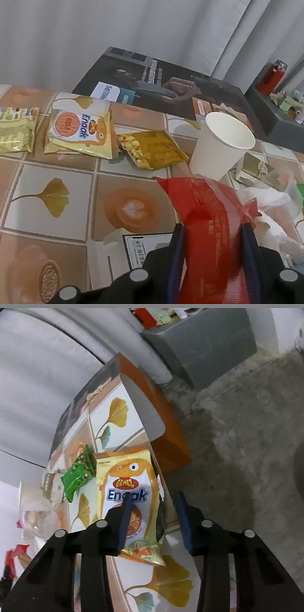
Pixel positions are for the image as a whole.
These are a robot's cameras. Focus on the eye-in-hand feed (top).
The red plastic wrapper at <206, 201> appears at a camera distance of 11.2 centimeters.
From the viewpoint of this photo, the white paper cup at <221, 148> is 28.0 centimeters away.
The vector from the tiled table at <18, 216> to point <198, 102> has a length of 55.6 centimeters.
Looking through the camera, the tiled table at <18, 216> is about 21.3 centimeters away.
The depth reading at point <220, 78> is 92.9 centimeters.
